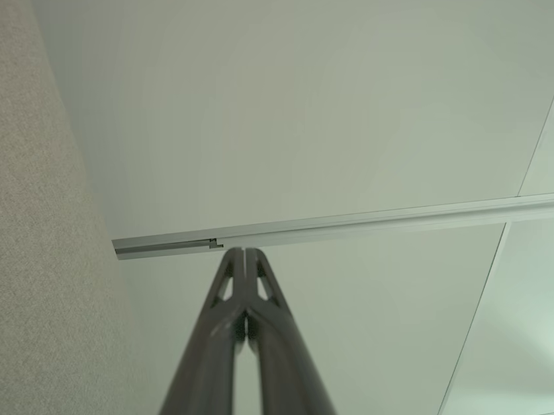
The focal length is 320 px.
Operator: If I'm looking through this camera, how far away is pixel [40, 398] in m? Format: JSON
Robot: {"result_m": 0.211}
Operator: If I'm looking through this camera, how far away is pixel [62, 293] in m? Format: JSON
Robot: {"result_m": 0.264}
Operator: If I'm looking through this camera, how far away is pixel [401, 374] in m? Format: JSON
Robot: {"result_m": 1.075}
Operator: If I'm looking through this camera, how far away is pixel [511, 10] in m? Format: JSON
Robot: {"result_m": 0.616}
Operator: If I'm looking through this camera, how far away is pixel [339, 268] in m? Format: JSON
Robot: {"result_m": 0.841}
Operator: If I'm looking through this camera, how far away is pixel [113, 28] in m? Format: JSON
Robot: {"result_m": 0.545}
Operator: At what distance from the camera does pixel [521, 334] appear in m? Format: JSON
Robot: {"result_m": 1.053}
